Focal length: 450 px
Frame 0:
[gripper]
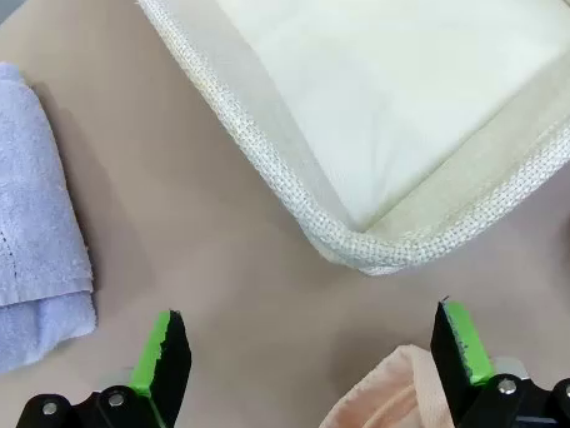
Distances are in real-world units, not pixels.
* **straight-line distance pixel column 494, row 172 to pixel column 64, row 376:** 28 cm.
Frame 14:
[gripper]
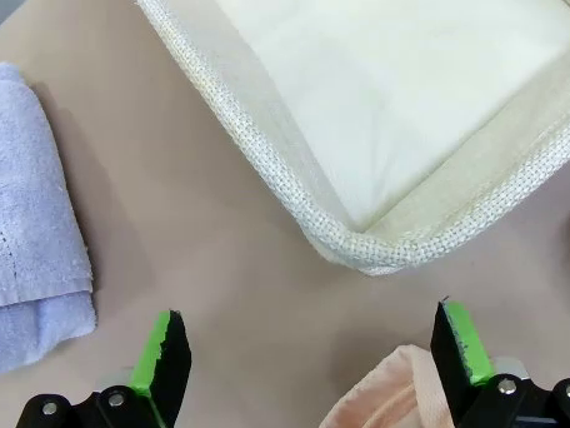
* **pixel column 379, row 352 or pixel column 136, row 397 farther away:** Pixel column 379, row 352.
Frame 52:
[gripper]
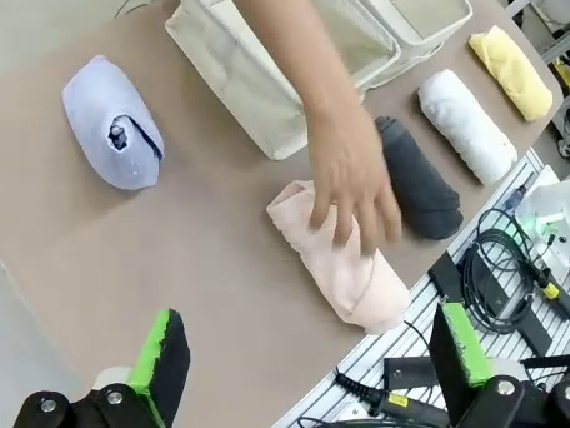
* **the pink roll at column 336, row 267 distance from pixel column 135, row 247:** 26 cm.
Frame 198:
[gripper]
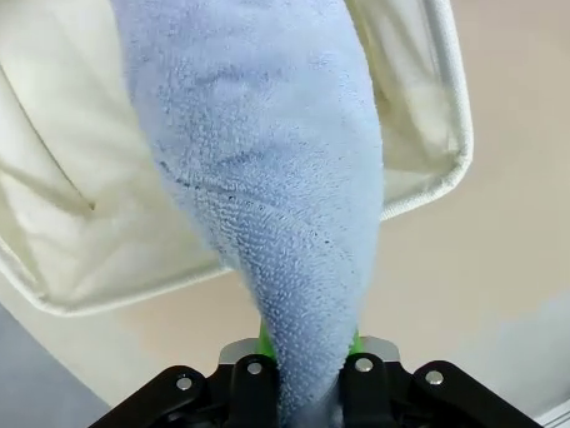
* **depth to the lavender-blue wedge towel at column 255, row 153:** 11 cm.
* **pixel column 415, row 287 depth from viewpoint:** 49 cm.
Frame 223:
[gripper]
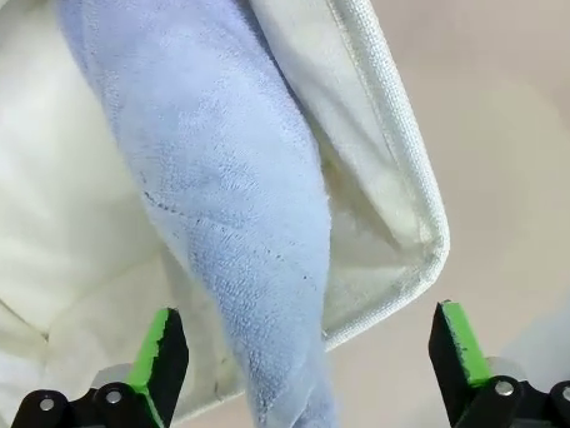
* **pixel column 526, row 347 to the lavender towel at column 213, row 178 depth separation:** 225 cm.
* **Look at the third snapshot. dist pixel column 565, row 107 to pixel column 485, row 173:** 171 cm.
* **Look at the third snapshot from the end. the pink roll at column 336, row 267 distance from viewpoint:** 59 cm.
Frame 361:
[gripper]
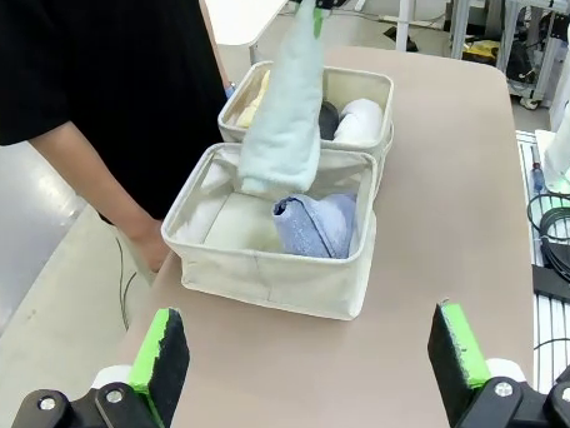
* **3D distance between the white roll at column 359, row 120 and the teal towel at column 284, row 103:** 32 cm.
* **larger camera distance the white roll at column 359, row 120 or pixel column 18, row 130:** The white roll at column 359, row 120.
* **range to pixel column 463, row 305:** 64 cm.
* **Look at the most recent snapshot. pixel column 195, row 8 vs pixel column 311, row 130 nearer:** Pixel column 311, row 130.
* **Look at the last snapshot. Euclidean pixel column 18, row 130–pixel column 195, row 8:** 39 cm.
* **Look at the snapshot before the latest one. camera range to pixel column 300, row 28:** 16 cm.
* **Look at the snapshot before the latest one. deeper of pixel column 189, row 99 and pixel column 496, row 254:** Pixel column 496, row 254.
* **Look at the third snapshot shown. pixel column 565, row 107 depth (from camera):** 196 cm.
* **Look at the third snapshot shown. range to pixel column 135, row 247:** 54 cm.
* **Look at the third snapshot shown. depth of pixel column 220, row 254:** 58 cm.
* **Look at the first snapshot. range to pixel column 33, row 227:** 22 cm.
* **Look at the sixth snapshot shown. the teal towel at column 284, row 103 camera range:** 50 cm.
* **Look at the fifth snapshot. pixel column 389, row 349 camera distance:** 45 cm.
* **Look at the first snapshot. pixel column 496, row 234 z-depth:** 23 cm.
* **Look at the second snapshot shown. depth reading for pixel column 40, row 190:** 23 cm.
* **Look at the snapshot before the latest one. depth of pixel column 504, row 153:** 38 cm.
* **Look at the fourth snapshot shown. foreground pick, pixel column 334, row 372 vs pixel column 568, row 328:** Pixel column 334, row 372.
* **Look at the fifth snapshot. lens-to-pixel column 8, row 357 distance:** 25 cm.
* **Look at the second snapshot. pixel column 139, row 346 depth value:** 26 cm.
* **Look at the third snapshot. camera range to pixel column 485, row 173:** 73 cm.
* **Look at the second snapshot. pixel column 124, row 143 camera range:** 27 cm.
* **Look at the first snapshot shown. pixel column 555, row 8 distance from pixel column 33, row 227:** 33 cm.
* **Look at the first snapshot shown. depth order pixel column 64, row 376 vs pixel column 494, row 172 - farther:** Pixel column 64, row 376.
